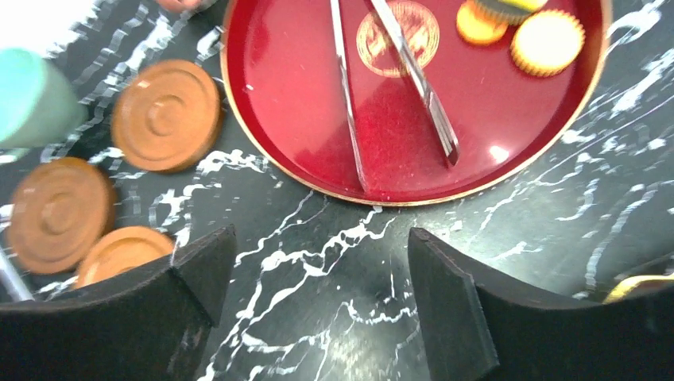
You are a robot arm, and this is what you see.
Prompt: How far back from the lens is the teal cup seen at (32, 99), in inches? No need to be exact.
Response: About 11 inches.

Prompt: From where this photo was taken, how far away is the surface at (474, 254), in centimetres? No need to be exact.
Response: About 25 centimetres.

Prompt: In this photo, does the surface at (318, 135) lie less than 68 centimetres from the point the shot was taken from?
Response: Yes.

